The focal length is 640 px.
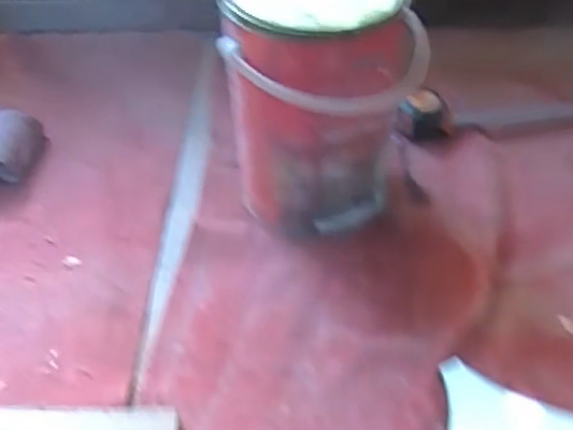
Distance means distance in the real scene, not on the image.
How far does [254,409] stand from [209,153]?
376mm

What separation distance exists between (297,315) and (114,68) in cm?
56.4

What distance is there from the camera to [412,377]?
1.909ft

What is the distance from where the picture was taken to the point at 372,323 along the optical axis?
0.628m

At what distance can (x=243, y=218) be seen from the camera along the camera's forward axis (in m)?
0.738

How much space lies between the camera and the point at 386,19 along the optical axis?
23.52 inches

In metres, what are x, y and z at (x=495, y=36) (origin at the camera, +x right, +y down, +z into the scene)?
(0.327, -0.279, 1.021)

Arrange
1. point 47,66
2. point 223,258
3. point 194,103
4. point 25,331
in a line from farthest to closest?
1. point 47,66
2. point 194,103
3. point 223,258
4. point 25,331

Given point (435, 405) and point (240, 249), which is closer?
point (435, 405)

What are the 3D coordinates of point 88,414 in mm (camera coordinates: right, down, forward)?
(-169, 171, 536)

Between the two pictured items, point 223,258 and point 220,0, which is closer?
point 220,0

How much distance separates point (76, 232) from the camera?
73.3cm

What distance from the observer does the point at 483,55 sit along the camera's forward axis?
3.186ft

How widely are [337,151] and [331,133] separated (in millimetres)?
26

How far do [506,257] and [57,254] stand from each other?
1.621ft

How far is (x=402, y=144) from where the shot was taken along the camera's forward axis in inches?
33.05

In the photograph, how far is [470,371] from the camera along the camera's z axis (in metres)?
0.577

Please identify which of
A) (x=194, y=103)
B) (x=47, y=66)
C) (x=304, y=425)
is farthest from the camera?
(x=47, y=66)

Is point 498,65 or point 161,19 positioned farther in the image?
point 161,19

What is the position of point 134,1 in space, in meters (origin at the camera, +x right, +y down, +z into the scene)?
(-0.253, -0.354, 1.088)

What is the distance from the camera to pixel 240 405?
56.8cm

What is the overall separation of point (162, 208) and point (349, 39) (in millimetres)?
302

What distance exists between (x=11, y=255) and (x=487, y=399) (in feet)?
1.717
